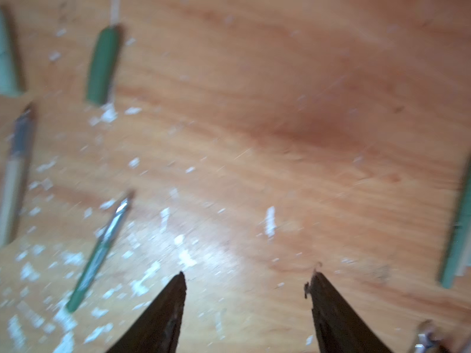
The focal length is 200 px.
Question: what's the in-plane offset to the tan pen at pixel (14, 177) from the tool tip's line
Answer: Left 0.201 m and up 0.006 m.

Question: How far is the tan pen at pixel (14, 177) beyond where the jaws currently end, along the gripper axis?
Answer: 0.091 m.

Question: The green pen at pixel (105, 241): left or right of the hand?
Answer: Left.

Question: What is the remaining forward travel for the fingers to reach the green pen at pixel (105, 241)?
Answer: 0.079 m.

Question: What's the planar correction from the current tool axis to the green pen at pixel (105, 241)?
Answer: Left 0.135 m and down 0.054 m.

